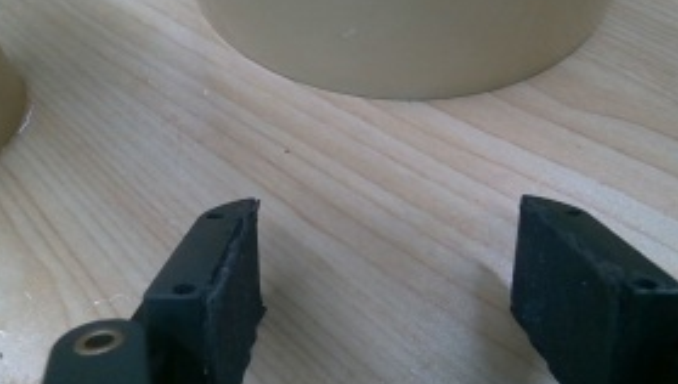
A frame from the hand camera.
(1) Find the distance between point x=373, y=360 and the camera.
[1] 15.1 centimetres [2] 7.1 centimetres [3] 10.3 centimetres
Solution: 3
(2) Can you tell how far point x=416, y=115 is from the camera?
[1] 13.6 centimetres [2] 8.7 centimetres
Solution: 1
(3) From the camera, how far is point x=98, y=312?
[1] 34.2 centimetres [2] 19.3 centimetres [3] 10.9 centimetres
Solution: 3
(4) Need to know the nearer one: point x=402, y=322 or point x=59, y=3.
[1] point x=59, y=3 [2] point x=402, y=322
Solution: 2
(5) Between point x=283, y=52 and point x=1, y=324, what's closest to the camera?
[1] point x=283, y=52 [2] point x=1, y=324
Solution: 2
